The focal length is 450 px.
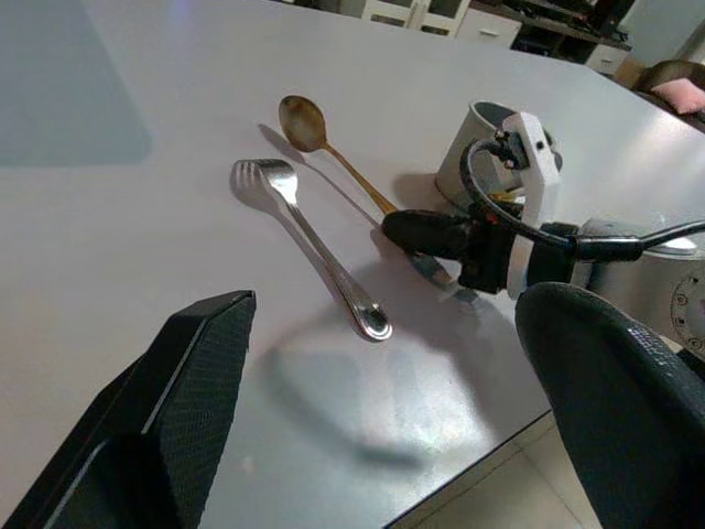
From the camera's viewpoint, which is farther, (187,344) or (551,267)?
(551,267)

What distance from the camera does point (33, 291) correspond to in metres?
0.215

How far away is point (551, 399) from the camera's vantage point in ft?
0.302

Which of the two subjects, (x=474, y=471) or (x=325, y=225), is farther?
(x=325, y=225)

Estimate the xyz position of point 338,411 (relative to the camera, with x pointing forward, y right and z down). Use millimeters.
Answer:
(223, -9, 72)

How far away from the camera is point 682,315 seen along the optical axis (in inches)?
9.66

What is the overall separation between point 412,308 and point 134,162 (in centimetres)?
21.3

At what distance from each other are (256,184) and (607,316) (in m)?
0.292

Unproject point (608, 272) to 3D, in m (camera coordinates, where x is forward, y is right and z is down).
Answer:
(0.266, 0.147, 0.005)

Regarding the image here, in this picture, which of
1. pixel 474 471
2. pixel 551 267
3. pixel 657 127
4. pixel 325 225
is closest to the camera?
pixel 474 471

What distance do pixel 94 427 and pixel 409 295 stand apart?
0.252 meters

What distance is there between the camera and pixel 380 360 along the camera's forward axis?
10.03 inches

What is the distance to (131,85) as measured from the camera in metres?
0.385

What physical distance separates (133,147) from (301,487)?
259mm

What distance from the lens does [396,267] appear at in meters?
0.320

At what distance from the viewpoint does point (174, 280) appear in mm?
247

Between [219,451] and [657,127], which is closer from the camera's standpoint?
[219,451]

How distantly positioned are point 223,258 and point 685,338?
0.262 metres

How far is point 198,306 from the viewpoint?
0.292ft

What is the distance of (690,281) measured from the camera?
0.240 meters

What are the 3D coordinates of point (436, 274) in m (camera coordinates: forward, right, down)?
(0.329, 0.057, 0.007)

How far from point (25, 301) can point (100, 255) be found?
0.043m

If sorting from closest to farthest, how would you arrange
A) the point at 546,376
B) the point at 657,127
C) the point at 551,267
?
the point at 546,376 < the point at 551,267 < the point at 657,127
